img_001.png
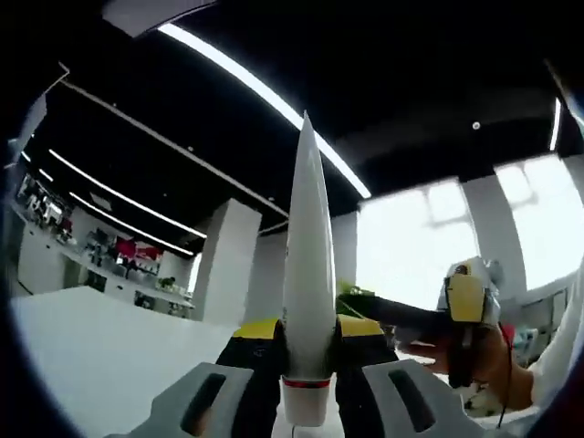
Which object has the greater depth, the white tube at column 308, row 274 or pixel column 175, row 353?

pixel column 175, row 353

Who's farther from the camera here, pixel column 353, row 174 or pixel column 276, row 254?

pixel column 276, row 254

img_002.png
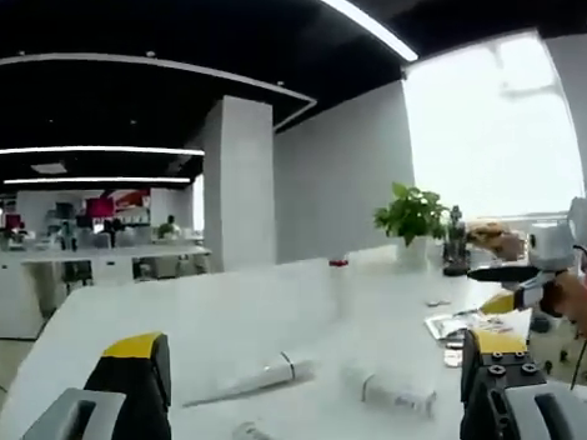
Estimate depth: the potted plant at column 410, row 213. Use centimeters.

106.9 cm

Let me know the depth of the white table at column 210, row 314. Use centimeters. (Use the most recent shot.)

61.1 cm

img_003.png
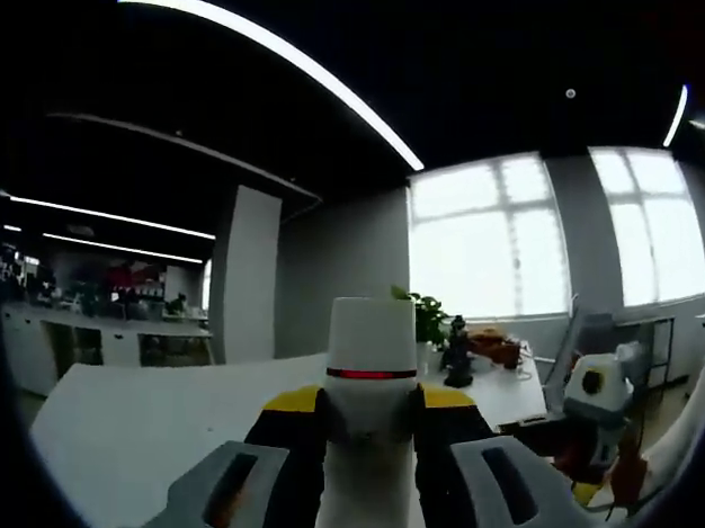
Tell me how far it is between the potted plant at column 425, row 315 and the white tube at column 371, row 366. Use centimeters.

96.8 cm

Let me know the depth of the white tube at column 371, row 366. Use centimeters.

9.3 cm

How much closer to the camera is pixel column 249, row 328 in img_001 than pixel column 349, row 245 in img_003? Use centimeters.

289.6 cm

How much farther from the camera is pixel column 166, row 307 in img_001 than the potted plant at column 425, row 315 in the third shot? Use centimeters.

145.8 cm

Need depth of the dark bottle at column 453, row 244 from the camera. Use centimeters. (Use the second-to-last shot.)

89.2 cm

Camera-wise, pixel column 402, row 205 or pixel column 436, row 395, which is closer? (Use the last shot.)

pixel column 436, row 395

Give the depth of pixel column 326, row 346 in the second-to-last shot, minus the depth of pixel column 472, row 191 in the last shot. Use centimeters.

-178.1 cm

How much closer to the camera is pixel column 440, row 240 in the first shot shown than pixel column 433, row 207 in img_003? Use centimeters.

53.4 cm

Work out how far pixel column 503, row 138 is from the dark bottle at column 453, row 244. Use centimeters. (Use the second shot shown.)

164.0 cm

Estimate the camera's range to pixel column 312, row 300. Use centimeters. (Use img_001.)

8.8 cm

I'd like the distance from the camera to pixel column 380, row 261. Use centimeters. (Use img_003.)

269.1 cm

